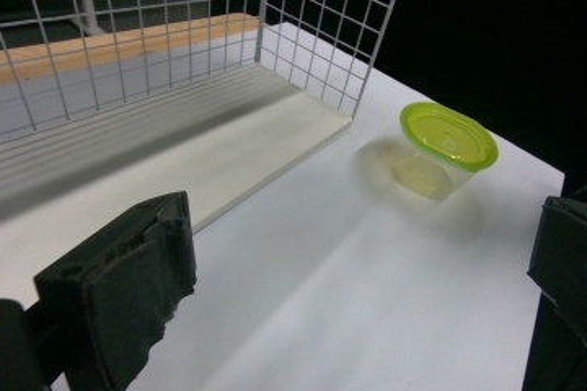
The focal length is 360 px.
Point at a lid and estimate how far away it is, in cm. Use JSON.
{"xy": [441, 131], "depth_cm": 35.8}
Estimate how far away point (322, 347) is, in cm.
23.2
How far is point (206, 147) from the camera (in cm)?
31.7
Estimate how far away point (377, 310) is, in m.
0.262
